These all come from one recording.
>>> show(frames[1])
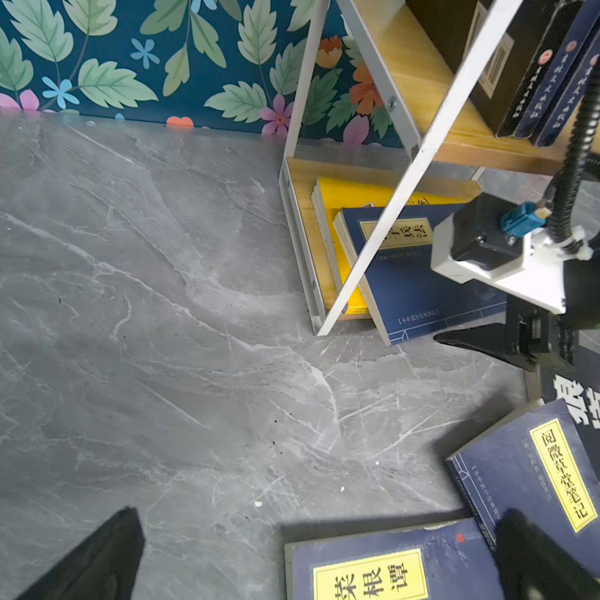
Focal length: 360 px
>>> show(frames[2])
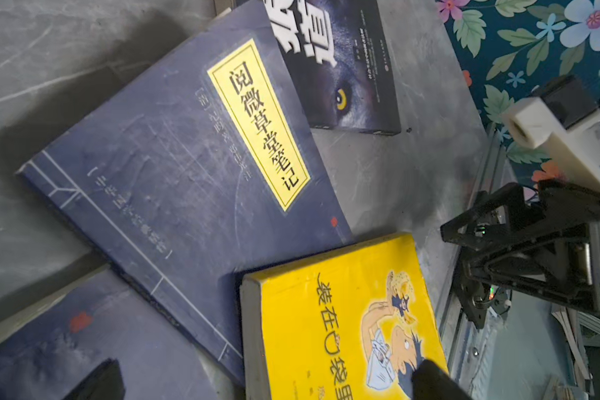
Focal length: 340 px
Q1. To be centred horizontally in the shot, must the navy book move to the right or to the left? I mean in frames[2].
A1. Right.

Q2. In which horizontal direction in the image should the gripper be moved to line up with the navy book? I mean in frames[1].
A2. Right.

